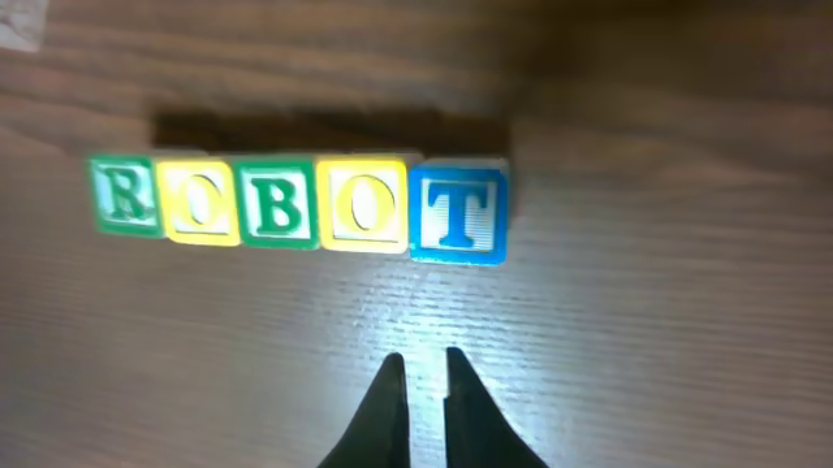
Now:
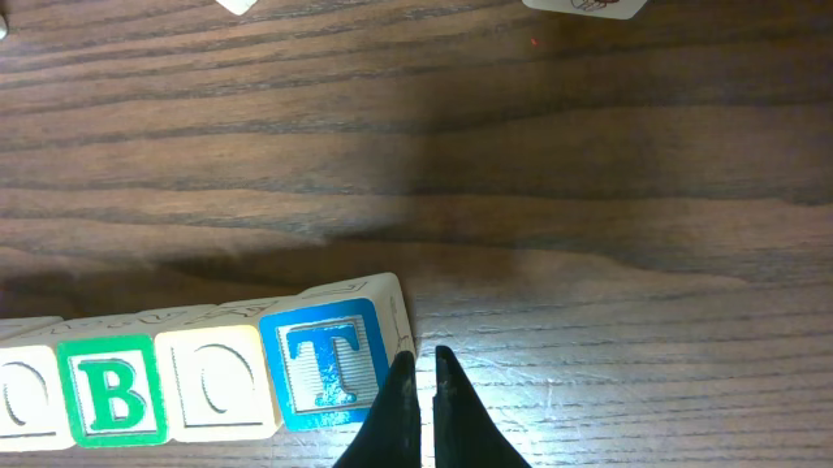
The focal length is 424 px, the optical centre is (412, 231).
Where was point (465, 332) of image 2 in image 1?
[553, 198]
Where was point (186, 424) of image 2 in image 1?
[335, 236]
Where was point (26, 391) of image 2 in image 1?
[205, 198]
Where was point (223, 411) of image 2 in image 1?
[366, 229]
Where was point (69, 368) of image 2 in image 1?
[243, 183]
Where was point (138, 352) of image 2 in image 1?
[301, 175]
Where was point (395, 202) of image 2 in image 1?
[514, 80]
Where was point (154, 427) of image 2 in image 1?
[308, 236]
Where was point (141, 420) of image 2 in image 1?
[298, 229]
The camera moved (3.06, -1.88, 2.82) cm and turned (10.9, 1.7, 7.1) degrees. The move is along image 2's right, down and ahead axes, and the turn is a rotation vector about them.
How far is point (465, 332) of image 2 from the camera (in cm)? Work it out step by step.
In image 1: (553, 198)
Lens distortion: small
Without the rotation = (553, 198) rotated by (-10.9, -1.7, -7.1) degrees = (539, 262)
Disparity in x = 539 − 465 = 74 px
Pixels from centre = 539 − 412 = 127 px
Depth = (focal length × move right − pixels from centre × move ahead) ÷ disparity = (424 × 3.06 − 127 × 2.82) ÷ 74 = (1297.44 − 358.14) ÷ 74 = 939.3 ÷ 74 = 12.7 cm
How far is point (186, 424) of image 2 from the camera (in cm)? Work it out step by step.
In image 1: (335, 236)
Lens distortion: small
Without the rotation = (335, 236) rotated by (-10.9, -1.7, -7.1) degrees = (326, 329)
Disparity in x = 326 − 186 = 140 px
Pixels from centre = 326 − 412 = -86 px
Depth = (focal length × move right − pixels from centre × move ahead) ÷ disparity = (424 × 3.06 − (-86) × 2.82) ÷ 140 = (1297.44 − (-242.52)) ÷ 140 = 1539.96 ÷ 140 = 11.0 cm
